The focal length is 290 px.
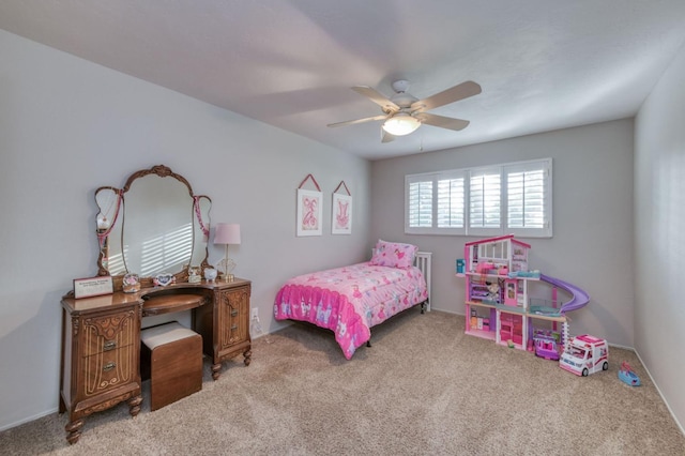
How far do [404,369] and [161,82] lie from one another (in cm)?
338

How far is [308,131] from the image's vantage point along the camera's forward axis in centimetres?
376

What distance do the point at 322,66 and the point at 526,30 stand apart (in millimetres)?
1356

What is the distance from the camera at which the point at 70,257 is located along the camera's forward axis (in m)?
2.14

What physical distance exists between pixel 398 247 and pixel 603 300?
2.50 m

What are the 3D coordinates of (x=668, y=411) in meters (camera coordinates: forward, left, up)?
(2.07, -2.33, -1.31)

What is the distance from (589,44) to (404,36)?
4.09ft

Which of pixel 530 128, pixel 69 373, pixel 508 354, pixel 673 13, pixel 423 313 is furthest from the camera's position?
pixel 423 313

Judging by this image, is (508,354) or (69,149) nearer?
(69,149)

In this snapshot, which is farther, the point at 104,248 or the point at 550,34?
the point at 104,248

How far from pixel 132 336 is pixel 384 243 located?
3.54 m

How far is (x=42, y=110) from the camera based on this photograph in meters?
2.02

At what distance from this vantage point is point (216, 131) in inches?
119

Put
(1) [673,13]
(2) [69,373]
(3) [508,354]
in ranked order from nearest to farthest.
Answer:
1. (1) [673,13]
2. (2) [69,373]
3. (3) [508,354]

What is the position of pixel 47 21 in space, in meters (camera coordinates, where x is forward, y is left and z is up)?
(1.78, 1.82, 1.27)

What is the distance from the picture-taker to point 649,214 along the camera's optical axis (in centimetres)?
261

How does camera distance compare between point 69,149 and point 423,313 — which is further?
point 423,313

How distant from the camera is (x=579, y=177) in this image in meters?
3.47

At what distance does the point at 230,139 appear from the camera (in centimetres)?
316

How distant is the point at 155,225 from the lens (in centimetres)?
258

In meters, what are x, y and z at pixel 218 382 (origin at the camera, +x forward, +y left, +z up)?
(2.42, 1.04, -1.30)

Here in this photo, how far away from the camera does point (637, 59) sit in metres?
2.08

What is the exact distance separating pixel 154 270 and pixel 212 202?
2.74ft
